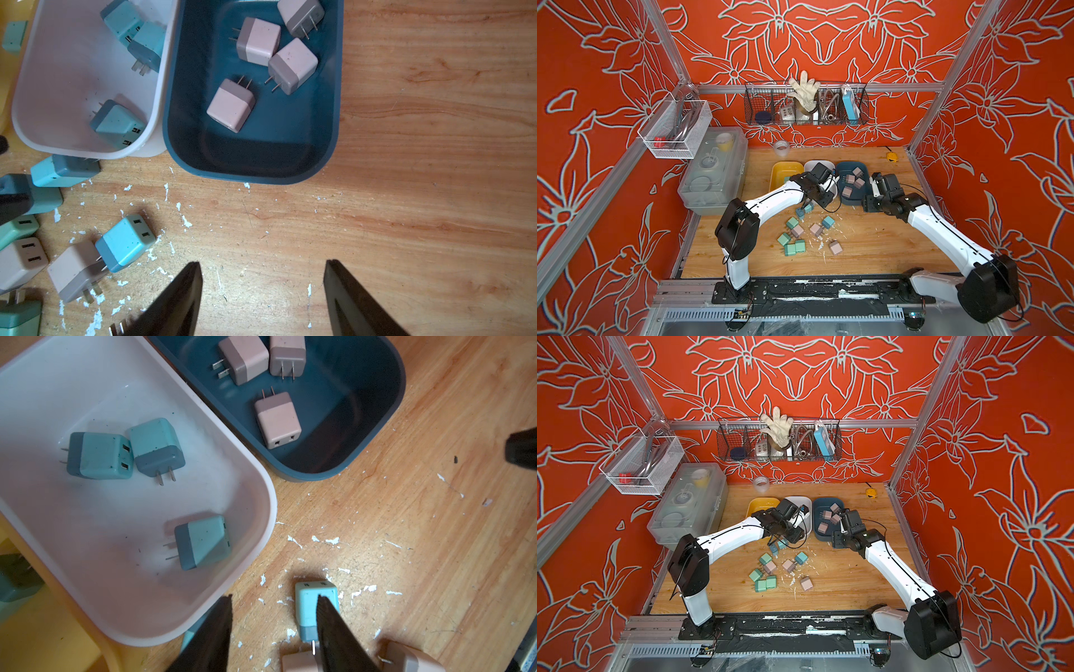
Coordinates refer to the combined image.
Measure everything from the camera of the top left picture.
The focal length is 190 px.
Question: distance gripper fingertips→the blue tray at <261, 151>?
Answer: 15.4 centimetres

